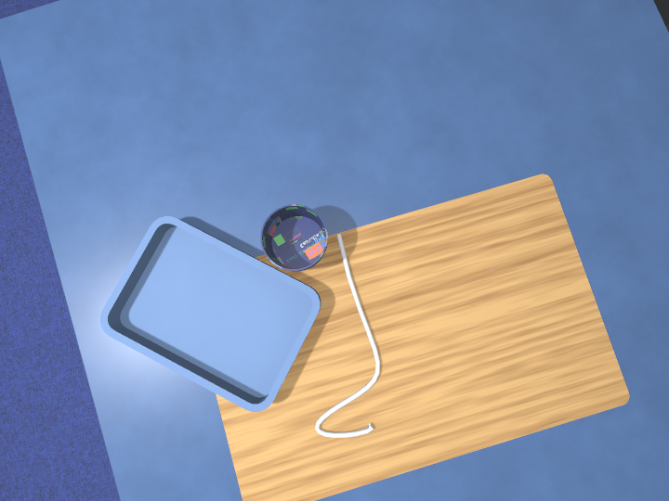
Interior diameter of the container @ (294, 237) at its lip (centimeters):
6
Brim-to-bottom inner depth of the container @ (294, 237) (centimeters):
4
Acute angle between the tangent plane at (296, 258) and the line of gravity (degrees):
90
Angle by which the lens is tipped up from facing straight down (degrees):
6
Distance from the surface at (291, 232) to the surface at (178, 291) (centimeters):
13
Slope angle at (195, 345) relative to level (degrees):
0
